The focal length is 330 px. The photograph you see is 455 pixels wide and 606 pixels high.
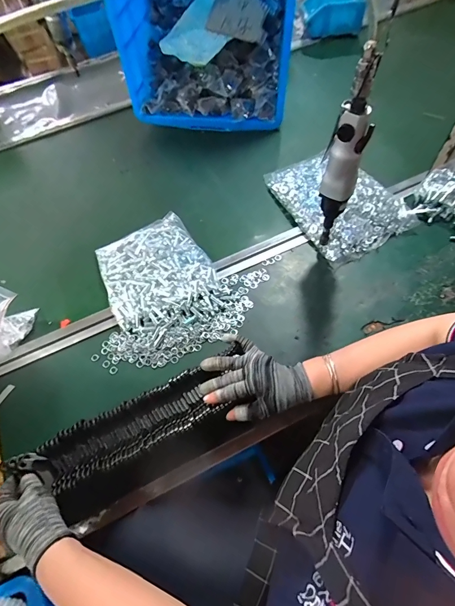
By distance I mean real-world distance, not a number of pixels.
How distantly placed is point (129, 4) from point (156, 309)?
2.247 ft

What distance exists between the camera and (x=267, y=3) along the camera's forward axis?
2.550 feet

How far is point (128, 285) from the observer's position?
616mm

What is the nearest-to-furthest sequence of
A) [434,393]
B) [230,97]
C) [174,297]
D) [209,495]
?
[434,393] → [209,495] → [174,297] → [230,97]

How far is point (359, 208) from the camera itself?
0.65 m

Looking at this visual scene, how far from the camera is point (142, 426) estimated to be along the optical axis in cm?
48.1

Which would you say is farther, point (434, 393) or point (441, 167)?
point (441, 167)

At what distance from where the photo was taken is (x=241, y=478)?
52.3 centimetres

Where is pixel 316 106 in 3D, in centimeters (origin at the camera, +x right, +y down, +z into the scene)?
(24.8, -54.6, 91.7)

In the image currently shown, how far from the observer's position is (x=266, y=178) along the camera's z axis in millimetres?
757

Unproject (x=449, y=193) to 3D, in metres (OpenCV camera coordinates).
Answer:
(0.434, -0.215, 0.644)

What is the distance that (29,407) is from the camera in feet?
1.81

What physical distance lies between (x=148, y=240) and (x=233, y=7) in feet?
1.98

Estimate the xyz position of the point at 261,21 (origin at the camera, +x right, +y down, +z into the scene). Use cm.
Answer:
(7.7, -64.6, 75.4)

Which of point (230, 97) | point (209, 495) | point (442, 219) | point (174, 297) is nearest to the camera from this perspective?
point (209, 495)

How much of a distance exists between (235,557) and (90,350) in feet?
1.29

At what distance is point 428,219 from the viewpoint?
2.189 feet

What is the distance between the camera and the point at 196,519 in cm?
48.1

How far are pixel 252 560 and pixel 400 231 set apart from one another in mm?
620

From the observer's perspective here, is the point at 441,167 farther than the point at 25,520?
Yes

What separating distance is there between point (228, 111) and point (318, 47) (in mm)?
487

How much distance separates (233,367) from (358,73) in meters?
0.41

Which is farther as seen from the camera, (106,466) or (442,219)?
(442,219)
